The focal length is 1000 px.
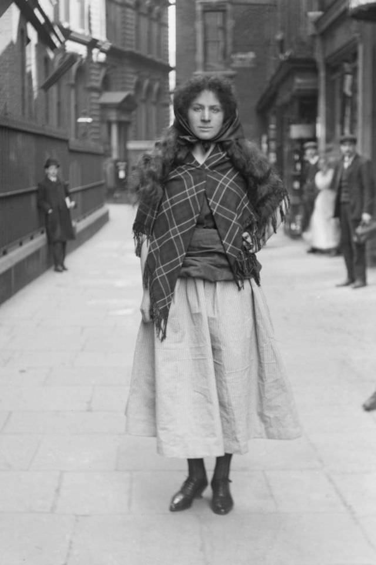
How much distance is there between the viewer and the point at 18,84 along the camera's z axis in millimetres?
16422

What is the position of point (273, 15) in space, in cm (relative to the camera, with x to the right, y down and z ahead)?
(67, -208, 780)

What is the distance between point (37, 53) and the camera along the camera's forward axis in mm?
19266

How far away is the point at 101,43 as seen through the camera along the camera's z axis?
33.0 m

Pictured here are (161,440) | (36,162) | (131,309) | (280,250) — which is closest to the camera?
(161,440)

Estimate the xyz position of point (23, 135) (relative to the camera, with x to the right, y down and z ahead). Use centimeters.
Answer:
(-219, -196, 1334)

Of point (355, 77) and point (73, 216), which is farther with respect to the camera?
point (73, 216)

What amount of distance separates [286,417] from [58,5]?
69.7 ft

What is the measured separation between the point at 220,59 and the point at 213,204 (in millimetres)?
31693

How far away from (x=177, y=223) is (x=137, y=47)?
49199 mm

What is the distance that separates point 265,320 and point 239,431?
486mm

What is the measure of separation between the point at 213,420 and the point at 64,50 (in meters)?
20.9

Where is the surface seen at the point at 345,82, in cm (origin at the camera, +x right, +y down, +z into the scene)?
(277, -352, 1761)

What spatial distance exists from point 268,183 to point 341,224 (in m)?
7.74

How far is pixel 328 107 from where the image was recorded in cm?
1934

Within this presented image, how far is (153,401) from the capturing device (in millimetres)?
4281

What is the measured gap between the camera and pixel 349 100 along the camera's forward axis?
17109 mm

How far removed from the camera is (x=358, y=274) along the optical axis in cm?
1177

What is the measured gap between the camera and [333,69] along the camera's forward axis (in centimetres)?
1914

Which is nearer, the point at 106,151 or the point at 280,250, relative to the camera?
the point at 280,250

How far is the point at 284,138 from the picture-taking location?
2673 cm

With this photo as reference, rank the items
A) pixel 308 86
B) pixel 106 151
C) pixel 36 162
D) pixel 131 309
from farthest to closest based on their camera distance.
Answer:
pixel 106 151 → pixel 308 86 → pixel 36 162 → pixel 131 309

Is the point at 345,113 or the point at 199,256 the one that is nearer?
the point at 199,256
